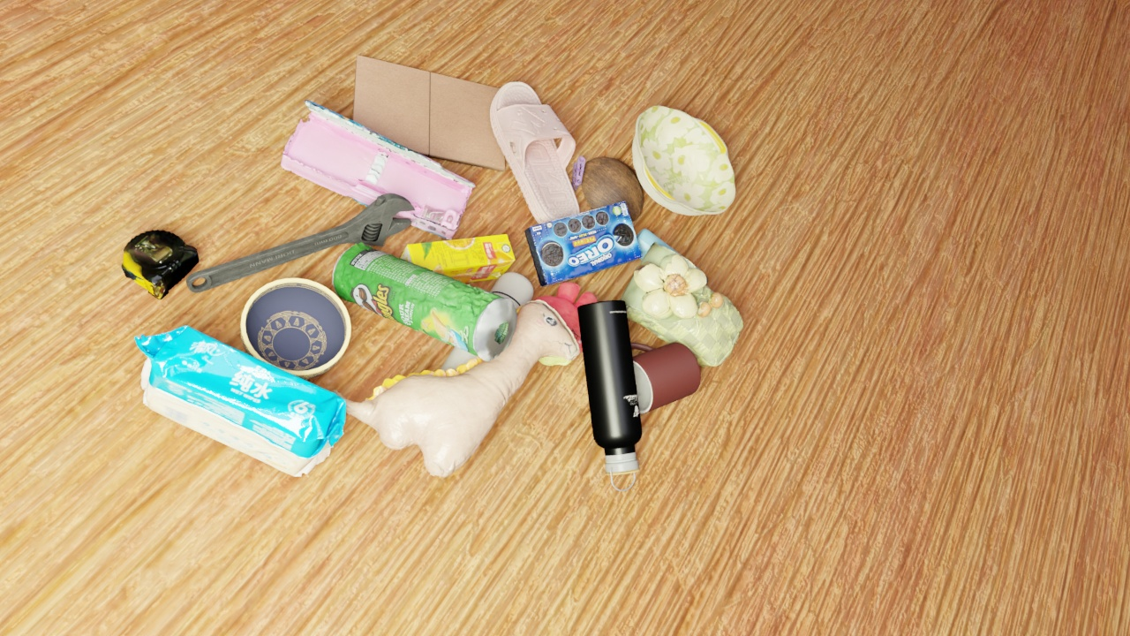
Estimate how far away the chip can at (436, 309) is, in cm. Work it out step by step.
Opposite edges: (338, 259), (512, 334)
Physical size parallel to the image plane: about 20.9 cm
Size in pixels = sqrt((512 - 338)^2 + (334 - 259)^2) = 189 px
Focal length: about 810 px
Distance = focal length * physical size / size in pixels = 810 * 20.9 / 189 = 89.6 cm
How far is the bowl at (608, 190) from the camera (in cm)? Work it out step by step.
Opposite edges: (587, 160), (637, 218)
Physical size parallel to the image plane: about 11.2 cm
Size in pixels = sqrt((637 - 587)^2 + (218 - 160)^2) = 77 px
Distance = focal length * physical size / size in pixels = 810 * 11.2 / 77 = 117.8 cm
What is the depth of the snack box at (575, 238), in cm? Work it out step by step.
Opposite edges: (533, 258), (634, 228)
Physical size parallel to the image plane: about 14.2 cm
Size in pixels = sqrt((634 - 533)^2 + (258 - 228)^2) = 105 px
Distance = focal length * physical size / size in pixels = 810 * 14.2 / 105 = 109.5 cm
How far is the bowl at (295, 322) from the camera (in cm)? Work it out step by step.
Opposite edges: (239, 327), (351, 327)
Physical size parallel to the image plane: about 12.2 cm
Size in pixels = 351 - 239 = 112 px
Distance = focal length * physical size / size in pixels = 810 * 12.2 / 112 = 88.2 cm
